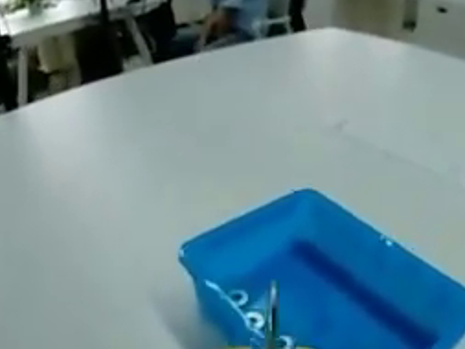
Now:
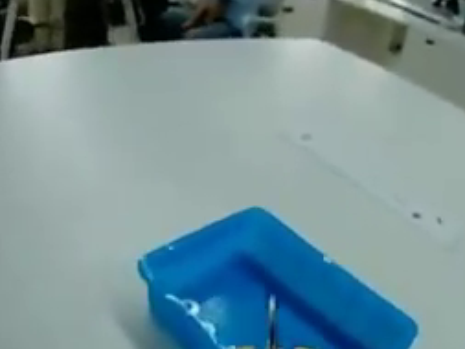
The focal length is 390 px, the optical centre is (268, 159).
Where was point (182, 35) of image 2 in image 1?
[195, 50]
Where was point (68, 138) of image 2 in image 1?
[95, 168]
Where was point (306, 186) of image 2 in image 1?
[348, 171]
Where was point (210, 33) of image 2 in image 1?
[223, 43]
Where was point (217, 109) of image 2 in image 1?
[243, 112]
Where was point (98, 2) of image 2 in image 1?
[107, 37]
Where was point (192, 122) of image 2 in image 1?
[219, 129]
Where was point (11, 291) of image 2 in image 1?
[55, 332]
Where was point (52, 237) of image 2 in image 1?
[91, 270]
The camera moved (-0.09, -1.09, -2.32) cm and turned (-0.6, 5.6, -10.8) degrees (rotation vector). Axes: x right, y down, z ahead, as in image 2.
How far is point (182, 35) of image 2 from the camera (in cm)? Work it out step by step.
Match in image 1: (195, 50)
Lens distortion: too large to triangulate
Depth ≈ 213.5 cm
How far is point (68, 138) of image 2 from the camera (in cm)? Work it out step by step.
Match in image 1: (95, 168)
Lens distortion: too large to triangulate
Depth ≈ 44.6 cm
